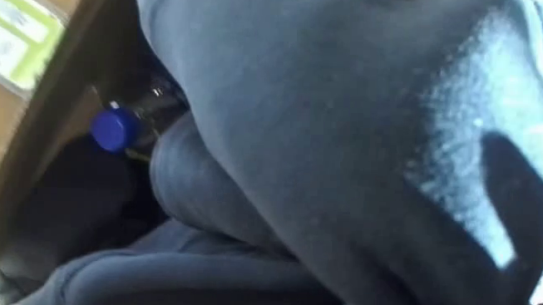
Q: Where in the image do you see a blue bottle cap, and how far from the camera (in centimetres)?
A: (114, 129), 45 centimetres
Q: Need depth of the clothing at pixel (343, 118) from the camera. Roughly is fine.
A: 11 centimetres
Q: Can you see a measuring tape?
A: no
